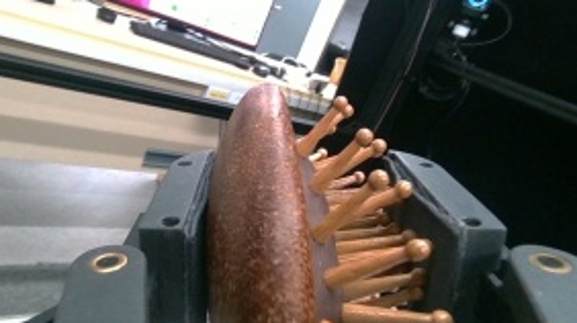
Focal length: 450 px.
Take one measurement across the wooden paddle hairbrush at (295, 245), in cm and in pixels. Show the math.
Physical size: about 4.2 cm
Endpoints: (209, 246), (430, 244)
Size in the image = sqrt((430 - 209)^2 + (246 - 244)^2) = 221 px
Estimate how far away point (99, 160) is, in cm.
141.8
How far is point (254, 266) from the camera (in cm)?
7.3
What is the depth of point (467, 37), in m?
1.34
